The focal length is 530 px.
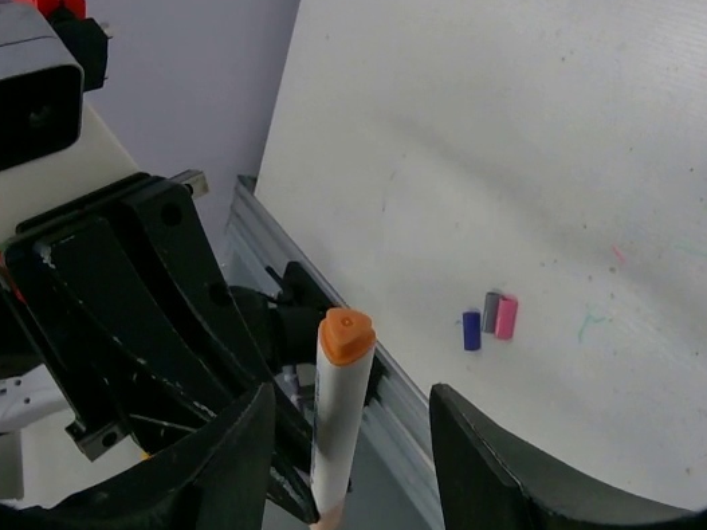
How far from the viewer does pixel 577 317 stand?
0.349 m

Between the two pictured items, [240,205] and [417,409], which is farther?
[240,205]

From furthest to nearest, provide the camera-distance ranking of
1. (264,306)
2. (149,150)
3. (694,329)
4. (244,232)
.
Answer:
(244,232) → (149,150) → (264,306) → (694,329)

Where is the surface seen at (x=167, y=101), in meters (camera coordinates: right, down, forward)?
(-0.229, -0.201, 0.653)

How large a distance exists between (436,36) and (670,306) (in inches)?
11.28

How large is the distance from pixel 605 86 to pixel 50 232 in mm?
319

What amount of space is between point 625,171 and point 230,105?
0.523 metres

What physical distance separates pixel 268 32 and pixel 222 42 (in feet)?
0.203

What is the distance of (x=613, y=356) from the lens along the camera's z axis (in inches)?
12.96

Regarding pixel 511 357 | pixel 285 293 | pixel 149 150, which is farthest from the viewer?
pixel 149 150

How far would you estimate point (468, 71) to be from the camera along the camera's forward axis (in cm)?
42.3

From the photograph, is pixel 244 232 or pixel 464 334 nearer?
pixel 464 334

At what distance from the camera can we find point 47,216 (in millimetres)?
172

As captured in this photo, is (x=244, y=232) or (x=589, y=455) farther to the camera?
(x=244, y=232)

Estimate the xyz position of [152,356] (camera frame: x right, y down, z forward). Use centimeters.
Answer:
(-6.6, 3.0, 17.1)

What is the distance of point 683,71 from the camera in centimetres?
29.4

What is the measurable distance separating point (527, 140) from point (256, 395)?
318 mm

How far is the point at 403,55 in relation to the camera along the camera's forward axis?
0.485m

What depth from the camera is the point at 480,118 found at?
0.413 metres

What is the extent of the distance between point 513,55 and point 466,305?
19.2 cm

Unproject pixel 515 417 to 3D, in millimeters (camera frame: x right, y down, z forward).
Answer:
(122, 115, 391)

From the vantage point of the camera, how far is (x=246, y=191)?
75.4 cm

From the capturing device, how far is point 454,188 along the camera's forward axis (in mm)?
437
